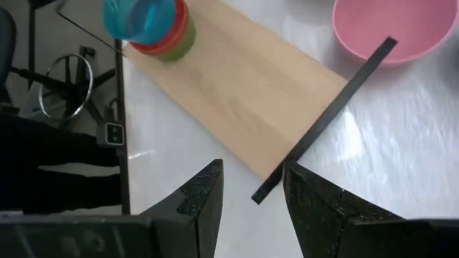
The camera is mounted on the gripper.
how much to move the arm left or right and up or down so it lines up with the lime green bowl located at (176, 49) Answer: left: 11cm, then up: 5cm
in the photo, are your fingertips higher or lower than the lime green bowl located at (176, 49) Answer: lower
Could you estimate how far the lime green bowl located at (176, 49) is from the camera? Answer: 41cm
